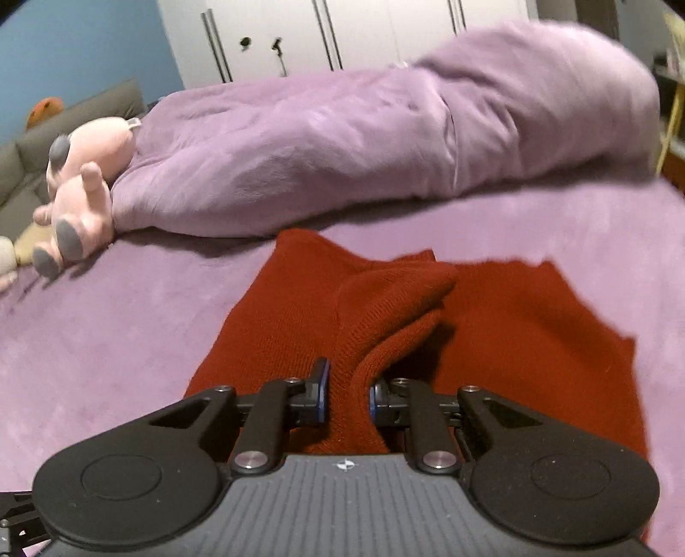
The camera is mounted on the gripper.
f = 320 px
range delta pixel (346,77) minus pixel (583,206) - 502 millimetres
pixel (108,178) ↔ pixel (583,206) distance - 959 millimetres
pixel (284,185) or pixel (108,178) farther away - pixel (108,178)
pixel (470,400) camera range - 80 millimetres
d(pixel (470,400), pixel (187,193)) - 403 millimetres
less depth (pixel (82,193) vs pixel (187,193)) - pixel (187,193)
